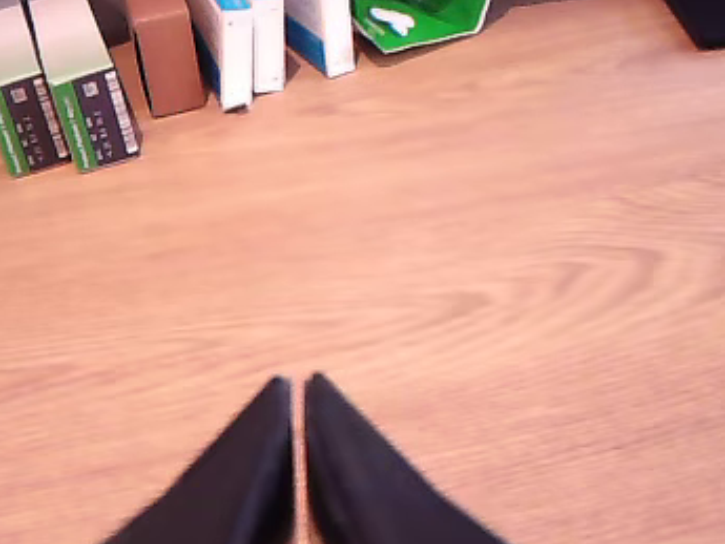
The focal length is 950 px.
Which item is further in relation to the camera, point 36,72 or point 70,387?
point 36,72

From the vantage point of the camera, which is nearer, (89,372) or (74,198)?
(89,372)

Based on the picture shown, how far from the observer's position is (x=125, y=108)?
0.438 metres

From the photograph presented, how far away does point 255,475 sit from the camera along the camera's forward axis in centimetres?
10.2

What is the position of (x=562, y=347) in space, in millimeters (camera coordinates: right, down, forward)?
(64, 24, 318)

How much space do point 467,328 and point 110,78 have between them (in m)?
0.210

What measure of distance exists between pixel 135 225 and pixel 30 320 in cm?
6.6

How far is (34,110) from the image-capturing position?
43.4cm

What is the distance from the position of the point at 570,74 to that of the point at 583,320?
7.11 inches

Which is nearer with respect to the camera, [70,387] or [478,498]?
[478,498]

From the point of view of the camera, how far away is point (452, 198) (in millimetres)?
394

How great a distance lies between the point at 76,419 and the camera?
1.036 ft

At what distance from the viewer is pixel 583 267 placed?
0.349 meters

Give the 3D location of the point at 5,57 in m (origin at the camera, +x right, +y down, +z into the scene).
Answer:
(-0.175, -0.105, 0.448)

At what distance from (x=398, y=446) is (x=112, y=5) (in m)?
0.399

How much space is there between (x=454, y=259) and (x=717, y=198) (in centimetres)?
10.2

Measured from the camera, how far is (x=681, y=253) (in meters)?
0.349

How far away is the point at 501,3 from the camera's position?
1.797 feet

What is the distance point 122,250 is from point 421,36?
212 mm

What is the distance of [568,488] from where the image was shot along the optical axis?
274mm

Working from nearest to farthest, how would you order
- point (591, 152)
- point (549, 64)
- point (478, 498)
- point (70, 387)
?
point (478, 498), point (70, 387), point (591, 152), point (549, 64)

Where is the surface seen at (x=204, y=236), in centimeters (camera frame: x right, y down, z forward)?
(-6.6, -1.5, 39.4)

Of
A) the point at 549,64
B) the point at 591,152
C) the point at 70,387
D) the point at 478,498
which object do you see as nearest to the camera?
the point at 478,498
